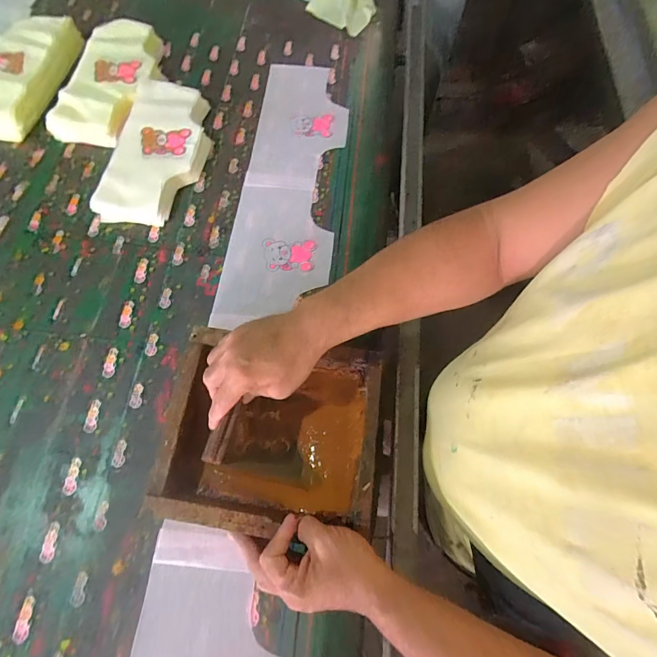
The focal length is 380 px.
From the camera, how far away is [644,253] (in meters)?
0.25

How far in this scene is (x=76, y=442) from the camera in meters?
0.51

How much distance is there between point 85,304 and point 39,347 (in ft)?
0.29

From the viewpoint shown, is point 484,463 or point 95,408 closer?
point 484,463

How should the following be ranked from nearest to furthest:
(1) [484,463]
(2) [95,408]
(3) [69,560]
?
1. (1) [484,463]
2. (3) [69,560]
3. (2) [95,408]

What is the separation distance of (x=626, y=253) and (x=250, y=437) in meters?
0.45

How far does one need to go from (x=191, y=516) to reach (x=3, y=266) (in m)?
0.52

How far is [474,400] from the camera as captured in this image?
0.38 meters

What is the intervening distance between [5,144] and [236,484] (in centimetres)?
76.9

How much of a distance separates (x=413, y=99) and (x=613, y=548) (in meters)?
0.80

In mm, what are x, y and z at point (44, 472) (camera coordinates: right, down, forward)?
(-366, 185, 492)

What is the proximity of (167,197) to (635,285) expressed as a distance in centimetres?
64.9

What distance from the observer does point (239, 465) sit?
0.50 metres

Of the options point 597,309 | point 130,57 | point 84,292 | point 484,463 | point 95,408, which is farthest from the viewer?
point 130,57

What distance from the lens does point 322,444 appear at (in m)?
0.51

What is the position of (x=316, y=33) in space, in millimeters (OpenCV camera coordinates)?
(-25, -643, 833)

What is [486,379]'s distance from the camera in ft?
1.24

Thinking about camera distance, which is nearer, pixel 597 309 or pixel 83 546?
pixel 597 309

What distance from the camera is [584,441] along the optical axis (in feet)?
0.88

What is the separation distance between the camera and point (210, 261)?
61.5 cm

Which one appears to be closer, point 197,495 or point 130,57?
point 197,495

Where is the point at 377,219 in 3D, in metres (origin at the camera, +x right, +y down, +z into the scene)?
(0.085, -0.190, 0.663)

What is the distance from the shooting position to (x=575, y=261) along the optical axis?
1.002 feet
